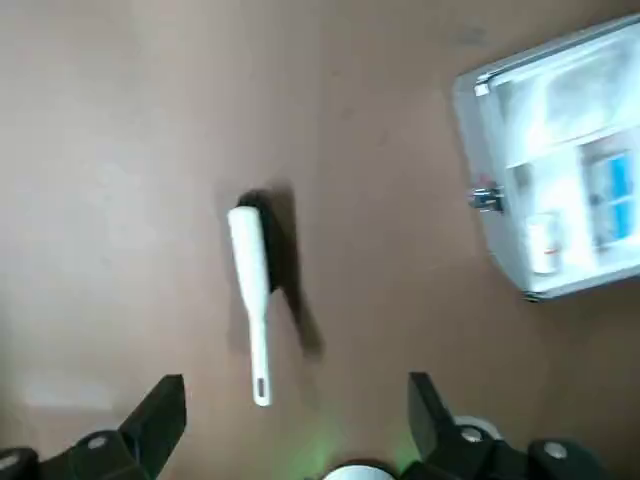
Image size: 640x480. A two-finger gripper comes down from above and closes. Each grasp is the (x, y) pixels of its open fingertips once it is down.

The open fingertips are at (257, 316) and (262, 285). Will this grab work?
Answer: No

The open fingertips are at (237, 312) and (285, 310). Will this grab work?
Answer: Yes

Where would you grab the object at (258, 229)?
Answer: [[241, 297], [279, 295]]

